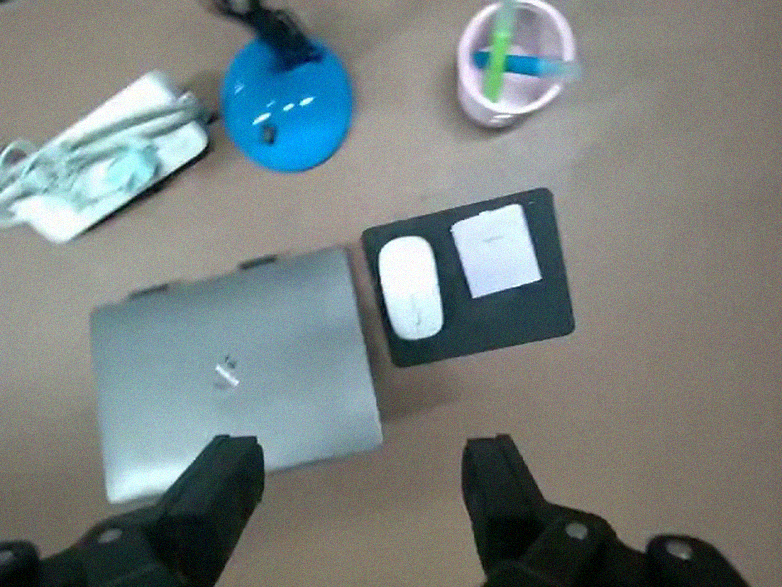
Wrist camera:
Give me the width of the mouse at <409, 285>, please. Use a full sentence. The real-world width of the mouse at <409, 285> is close to 60 mm.
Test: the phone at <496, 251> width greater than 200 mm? No.
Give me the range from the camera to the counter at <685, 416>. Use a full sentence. The scene depth at the counter at <685, 416> is 531 mm.
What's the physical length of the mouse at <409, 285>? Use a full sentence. Measured along its longest side, the mouse at <409, 285> is about 112 mm.
